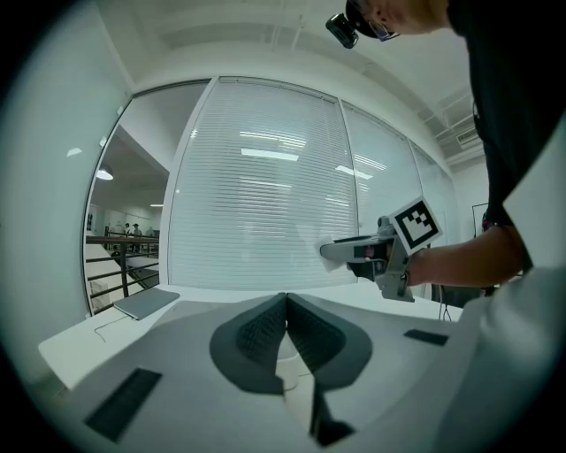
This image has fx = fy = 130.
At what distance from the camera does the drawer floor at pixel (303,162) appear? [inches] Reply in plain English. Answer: I can't find the drawer floor in this picture.
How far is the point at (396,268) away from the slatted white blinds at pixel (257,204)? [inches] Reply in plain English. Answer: The estimated distance from the slatted white blinds at pixel (257,204) to the point at (396,268) is 23.9 inches.
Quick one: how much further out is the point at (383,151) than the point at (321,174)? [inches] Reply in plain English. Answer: In this image, the point at (383,151) is behind the point at (321,174) by roughly 7.0 inches.
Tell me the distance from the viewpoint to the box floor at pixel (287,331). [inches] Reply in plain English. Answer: I don't see any box floor in this image.
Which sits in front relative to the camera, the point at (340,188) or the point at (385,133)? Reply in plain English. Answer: In the comparison between the point at (340,188) and the point at (385,133), the closer to the camera is the point at (340,188).
